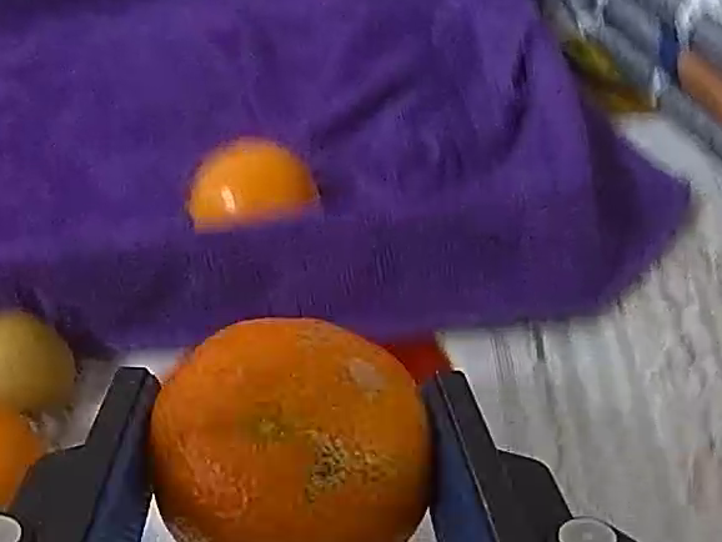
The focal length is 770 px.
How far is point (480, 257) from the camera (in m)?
0.175
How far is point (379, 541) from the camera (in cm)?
9.5
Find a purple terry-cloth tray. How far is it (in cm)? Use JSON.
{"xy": [149, 94], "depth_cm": 28.7}
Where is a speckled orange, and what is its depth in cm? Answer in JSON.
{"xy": [291, 456], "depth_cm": 9.6}
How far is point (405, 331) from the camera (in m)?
0.184
